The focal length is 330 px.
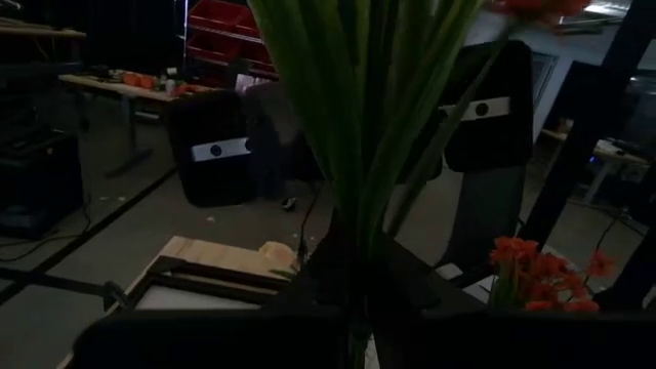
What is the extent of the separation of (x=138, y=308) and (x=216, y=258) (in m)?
0.205

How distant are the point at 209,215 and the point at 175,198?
36.7cm

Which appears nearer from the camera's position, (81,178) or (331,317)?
(331,317)

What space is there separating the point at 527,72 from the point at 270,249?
328 mm

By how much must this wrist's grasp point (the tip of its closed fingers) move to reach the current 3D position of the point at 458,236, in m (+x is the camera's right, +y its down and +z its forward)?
(0.534, 0.188, 1.291)

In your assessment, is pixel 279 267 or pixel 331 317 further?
pixel 279 267

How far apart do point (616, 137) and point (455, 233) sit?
4.831 m

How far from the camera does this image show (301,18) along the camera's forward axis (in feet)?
0.256

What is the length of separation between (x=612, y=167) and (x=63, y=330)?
18.315ft

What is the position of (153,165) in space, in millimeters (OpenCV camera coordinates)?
(-1681, -207, 3134)

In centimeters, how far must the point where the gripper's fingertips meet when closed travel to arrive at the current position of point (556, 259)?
45.6

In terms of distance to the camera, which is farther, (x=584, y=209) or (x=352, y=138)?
(x=584, y=209)

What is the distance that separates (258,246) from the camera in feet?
7.552

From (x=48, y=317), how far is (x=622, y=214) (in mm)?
5549

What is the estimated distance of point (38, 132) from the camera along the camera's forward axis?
211.1 centimetres

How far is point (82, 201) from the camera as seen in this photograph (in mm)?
2330

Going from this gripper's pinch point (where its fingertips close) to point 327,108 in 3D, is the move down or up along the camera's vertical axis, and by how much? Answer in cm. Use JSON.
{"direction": "up", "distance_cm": 4.0}

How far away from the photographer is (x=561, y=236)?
3.304m

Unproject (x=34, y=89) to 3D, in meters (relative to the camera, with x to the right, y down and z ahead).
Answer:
(-2.610, -0.861, 2.895)

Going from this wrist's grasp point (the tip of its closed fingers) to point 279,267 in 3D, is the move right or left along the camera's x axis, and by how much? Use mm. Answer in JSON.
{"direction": "left", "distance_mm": 74}

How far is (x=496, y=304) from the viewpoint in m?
0.511

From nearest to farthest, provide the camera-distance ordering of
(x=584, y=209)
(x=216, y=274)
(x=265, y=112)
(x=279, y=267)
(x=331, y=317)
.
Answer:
(x=331, y=317), (x=265, y=112), (x=279, y=267), (x=216, y=274), (x=584, y=209)

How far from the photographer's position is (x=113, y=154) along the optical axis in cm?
310.5

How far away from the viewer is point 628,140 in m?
4.488

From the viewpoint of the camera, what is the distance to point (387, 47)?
0.087 m

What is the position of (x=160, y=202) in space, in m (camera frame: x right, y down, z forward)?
(-1.324, 0.118, 2.573)

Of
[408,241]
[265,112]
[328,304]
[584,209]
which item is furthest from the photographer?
[584,209]
